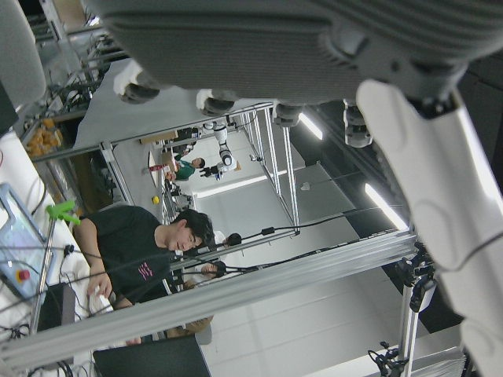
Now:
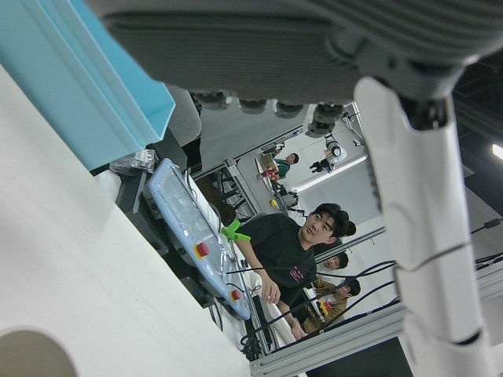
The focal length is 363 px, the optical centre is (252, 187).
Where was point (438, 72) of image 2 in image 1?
on the gripper
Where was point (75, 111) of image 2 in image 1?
out of view
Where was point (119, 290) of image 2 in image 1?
out of view
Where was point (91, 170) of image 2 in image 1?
out of view
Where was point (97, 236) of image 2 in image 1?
out of view
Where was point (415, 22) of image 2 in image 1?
on the gripper
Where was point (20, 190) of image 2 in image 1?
out of view
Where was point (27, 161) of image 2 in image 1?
out of view
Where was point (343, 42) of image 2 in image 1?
on the gripper
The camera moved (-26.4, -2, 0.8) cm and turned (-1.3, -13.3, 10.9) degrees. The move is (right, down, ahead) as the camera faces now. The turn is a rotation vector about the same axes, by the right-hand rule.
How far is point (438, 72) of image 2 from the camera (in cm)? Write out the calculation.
Same point in image 1: it moves with the camera, so can't triangulate
Depth by eye ~ 6.8 cm
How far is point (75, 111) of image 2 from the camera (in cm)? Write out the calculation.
Same point in image 1: out of view, so can't triangulate
Depth by eye ~ 50.3 cm
